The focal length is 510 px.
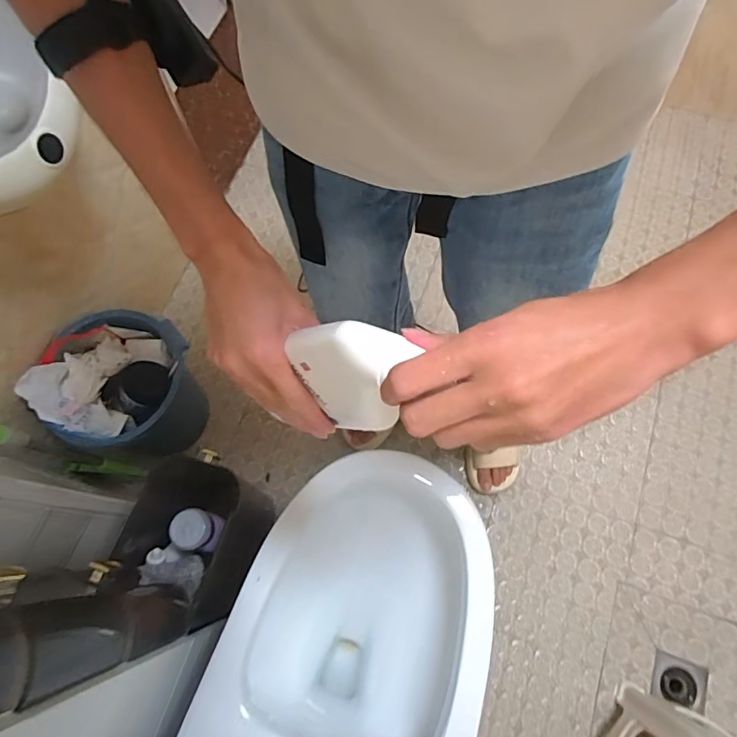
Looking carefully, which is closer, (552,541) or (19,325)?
(19,325)

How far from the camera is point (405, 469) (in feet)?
2.580

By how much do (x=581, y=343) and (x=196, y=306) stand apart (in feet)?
3.932

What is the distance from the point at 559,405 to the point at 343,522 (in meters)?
0.592

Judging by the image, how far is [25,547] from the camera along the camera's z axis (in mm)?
632

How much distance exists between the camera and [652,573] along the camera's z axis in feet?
3.597

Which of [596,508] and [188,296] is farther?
[188,296]

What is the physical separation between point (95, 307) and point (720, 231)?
1122 mm

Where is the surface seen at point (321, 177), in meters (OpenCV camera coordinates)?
(-0.042, -0.170, 0.453)

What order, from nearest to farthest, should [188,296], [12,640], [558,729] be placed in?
[12,640] → [558,729] → [188,296]

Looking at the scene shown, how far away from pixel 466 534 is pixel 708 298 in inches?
22.41

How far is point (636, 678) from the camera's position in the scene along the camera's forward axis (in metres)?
1.031

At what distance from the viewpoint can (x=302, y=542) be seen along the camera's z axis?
0.754 m

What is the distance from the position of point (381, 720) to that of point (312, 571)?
0.243 meters

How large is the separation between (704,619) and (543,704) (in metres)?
0.386

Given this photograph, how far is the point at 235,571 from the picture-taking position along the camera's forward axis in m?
1.057

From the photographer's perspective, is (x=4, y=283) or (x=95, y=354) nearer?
(x=4, y=283)

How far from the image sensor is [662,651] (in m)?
1.051

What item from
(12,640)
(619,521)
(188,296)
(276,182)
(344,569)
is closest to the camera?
(12,640)

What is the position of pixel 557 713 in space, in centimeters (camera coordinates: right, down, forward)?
(37.5, 68.4, 100.7)

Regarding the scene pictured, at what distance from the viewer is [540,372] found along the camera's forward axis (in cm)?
23.4

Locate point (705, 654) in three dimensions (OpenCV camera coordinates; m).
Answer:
(0.693, 0.588, 1.045)

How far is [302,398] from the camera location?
373 millimetres
